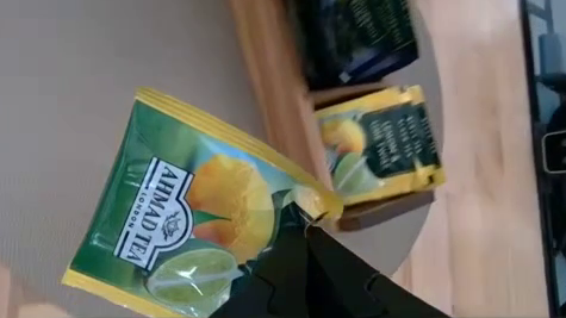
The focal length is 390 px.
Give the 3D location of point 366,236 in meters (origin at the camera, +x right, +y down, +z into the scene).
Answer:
(0.064, 0.060, 0.296)

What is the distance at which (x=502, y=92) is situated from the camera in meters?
0.42

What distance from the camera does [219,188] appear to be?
10.6 cm

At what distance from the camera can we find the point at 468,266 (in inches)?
13.88

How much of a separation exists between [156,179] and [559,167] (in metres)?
0.44

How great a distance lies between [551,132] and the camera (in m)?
0.42

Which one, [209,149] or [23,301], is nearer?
[209,149]

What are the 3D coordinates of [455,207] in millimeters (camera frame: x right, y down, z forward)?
(158, 45, 356)

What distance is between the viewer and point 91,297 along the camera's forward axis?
19.7cm

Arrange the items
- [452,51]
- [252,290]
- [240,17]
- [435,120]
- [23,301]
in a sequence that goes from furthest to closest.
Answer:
1. [452,51]
2. [435,120]
3. [240,17]
4. [23,301]
5. [252,290]

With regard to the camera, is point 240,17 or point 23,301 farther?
point 240,17

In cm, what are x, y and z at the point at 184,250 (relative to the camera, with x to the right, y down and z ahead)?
(-2.8, 2.6, 10.8)

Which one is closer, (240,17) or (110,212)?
(110,212)

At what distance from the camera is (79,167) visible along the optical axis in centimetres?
20.7

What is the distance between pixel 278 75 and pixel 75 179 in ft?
0.44

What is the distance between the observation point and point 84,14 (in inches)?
8.79

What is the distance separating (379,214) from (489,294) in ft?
0.72

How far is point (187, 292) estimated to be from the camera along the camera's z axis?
0.360ft

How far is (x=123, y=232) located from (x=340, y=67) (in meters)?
0.16

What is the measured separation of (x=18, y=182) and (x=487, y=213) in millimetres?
386

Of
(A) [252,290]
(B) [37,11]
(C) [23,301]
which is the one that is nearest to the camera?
(A) [252,290]

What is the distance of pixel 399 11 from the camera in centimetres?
24.1

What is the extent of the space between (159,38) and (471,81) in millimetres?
309
